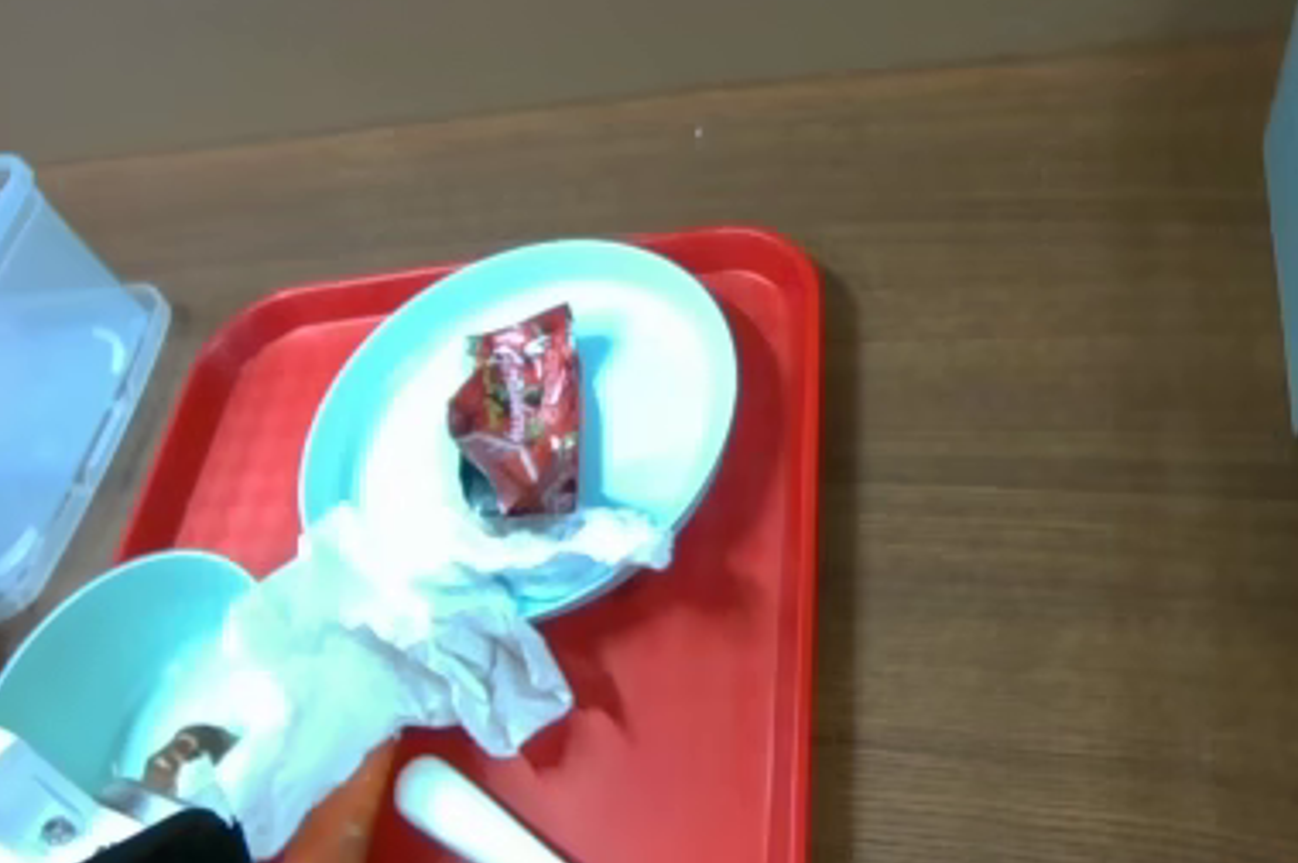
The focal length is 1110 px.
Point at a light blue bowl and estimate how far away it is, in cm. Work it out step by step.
Pixel: (128, 635)
Edges: (58, 608), (163, 690)
Span in the image = √((163 - 58)² + (690 - 608)²) = 133 px
Physical span ≈ 4.9 cm
Distance = focal length · physical span / span in the image = 1110 · 4.9 / 133 = 40.9 cm
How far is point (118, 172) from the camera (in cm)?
64.8
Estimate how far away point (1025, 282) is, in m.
0.44
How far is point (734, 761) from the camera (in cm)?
36.2
